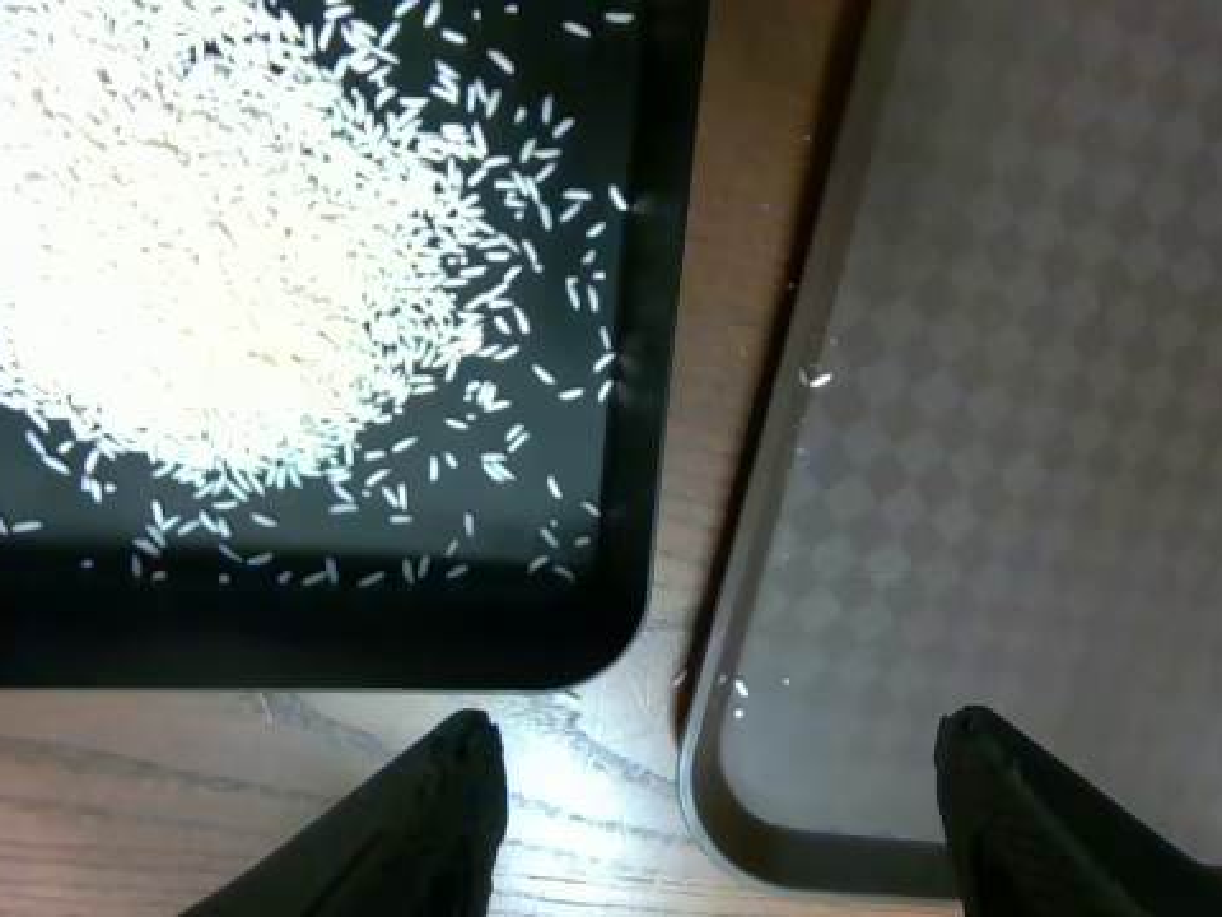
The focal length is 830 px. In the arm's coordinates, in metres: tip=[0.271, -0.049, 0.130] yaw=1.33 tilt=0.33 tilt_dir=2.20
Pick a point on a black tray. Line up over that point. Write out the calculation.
Black tray: at (8, 615)
Going straight down, the gripper lands at: (602, 483)
Gap right in the picture ≈ -0.147 m
Gap up in the picture ≈ -0.027 m
Picture right, in the arm's axes = (cos(yaw), sin(yaw)) = (cos(1.33), sin(1.33)) = (0.238, 0.971)
Picture up, in the arm's axes = (-sin(yaw), cos(yaw)) = (-0.971, 0.238)
Move = gap right × picture right + gap up × picture up = -0.147 × (0.238, 0.971) + (-0.027) × (-0.971, 0.238) = (-0.009, -0.149) m
Target = tip + move = (0.271, -0.049) + (-0.009, -0.149) = (0.262, -0.198) m
Length of the move = √((-0.009)² + (-0.149)²) = 0.149 m
Lined up to begin with (within 0.02 m)? 0.149 ≥ 0.02, so no
